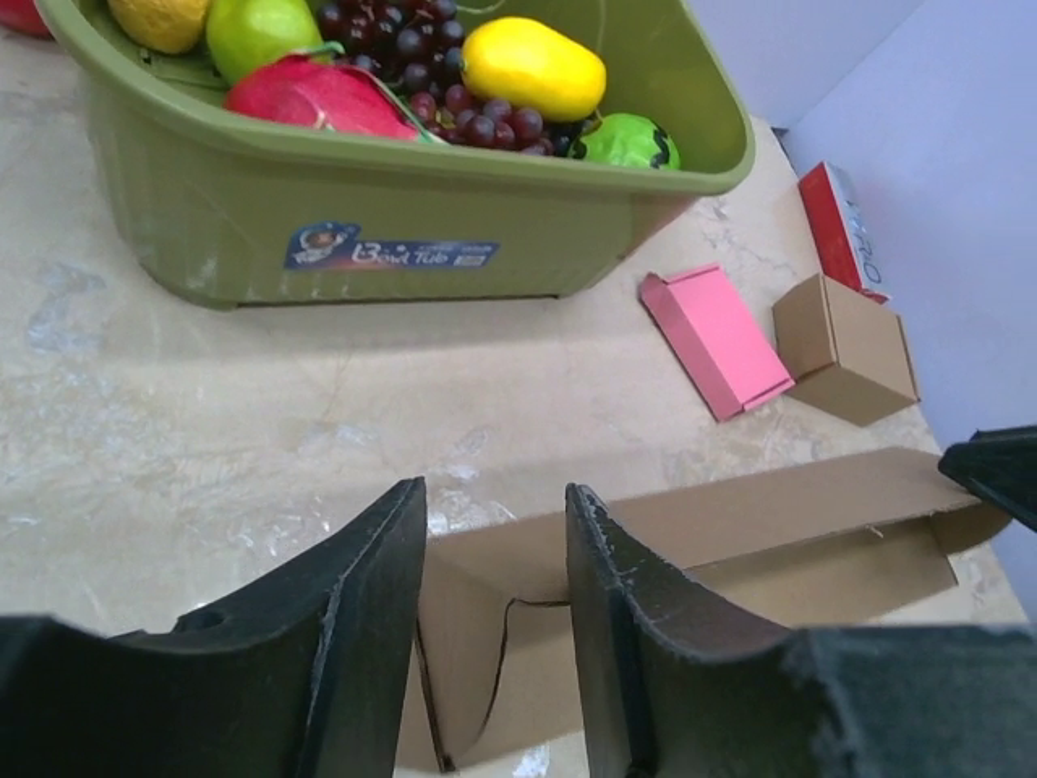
If you number the objects in this photo along a horizontal line so that the cardboard rectangle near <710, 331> gets a larger number than the yellow mango-shaped fruit near <520, 60>, do you start counting from the left or right?
left
Reading the image from left to right, which do you come to first, the yellow mango-shaped fruit near <520, 60> or the cardboard rectangle?
the yellow mango-shaped fruit
Counting pixel columns from the left edge, does the olive plastic tub near <217, 195> come before the middle column?
yes
